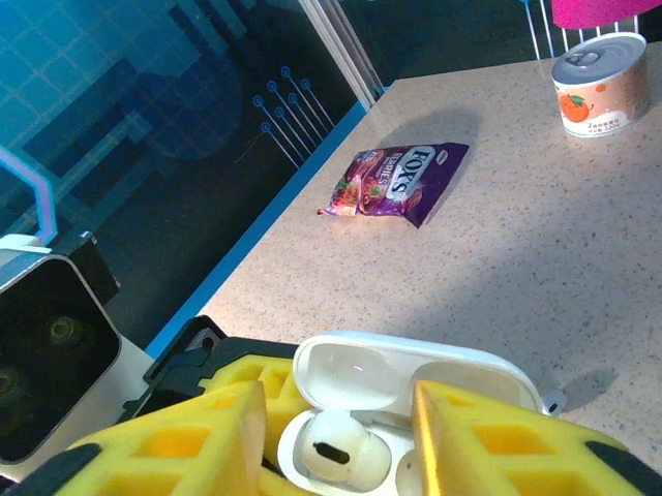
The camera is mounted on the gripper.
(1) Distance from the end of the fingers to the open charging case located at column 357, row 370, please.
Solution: Measured at the fingertips, my distance to the open charging case located at column 357, row 370 is 1.0 centimeters.
